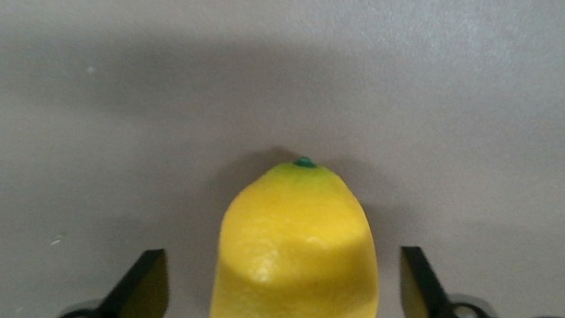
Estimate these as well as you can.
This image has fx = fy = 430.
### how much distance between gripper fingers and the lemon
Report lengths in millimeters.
29 millimeters

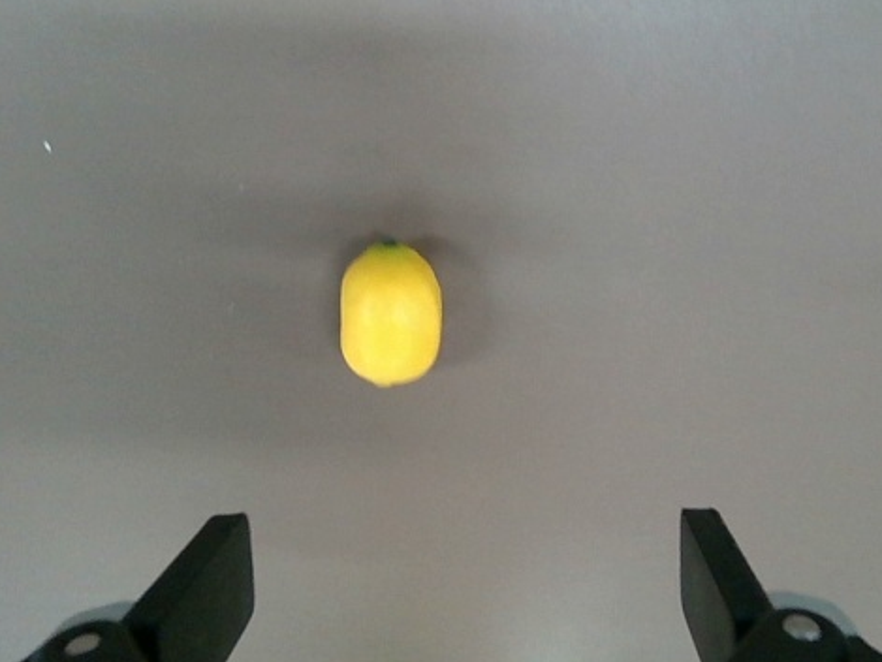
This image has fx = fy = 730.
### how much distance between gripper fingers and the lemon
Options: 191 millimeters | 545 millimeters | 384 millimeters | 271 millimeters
271 millimeters

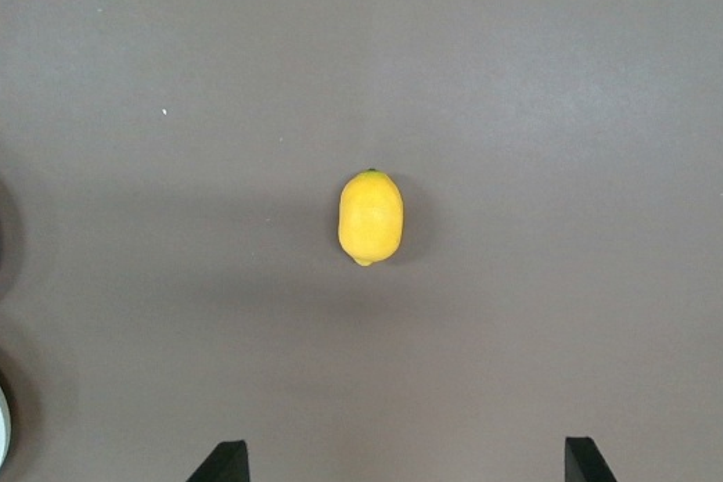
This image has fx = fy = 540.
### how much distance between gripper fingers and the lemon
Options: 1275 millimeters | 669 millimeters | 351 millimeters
351 millimeters

